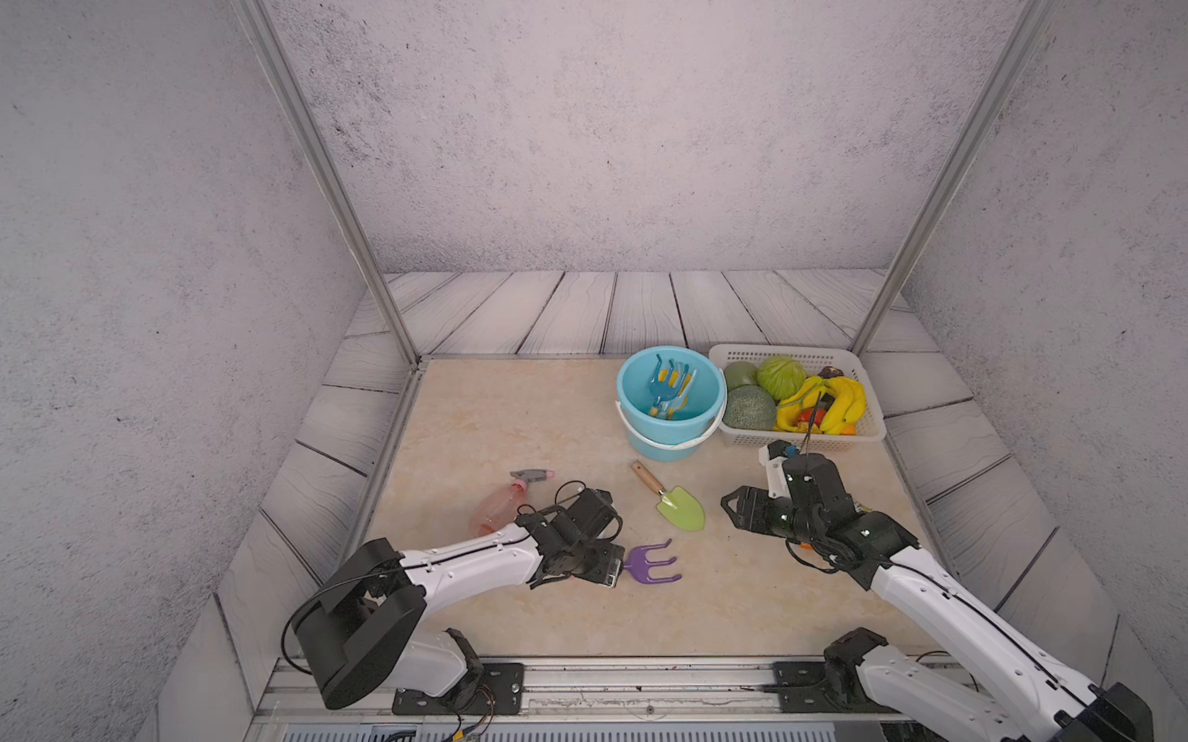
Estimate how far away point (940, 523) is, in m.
0.962
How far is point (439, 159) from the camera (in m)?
0.894
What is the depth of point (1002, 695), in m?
0.437
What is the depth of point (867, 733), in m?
0.707
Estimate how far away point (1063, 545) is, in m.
0.704
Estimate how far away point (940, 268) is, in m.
0.950
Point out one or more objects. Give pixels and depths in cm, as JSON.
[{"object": "yellow toy shovel", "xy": [685, 390], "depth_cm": 100.4}, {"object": "blue rake yellow handle", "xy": [672, 378], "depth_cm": 101.3}, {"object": "green trowel wooden handle", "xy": [679, 509], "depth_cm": 94.8}, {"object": "green cabbage", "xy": [780, 377], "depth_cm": 99.9}, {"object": "dark green melon", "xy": [747, 407], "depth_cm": 97.3}]
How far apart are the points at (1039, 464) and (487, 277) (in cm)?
109.4
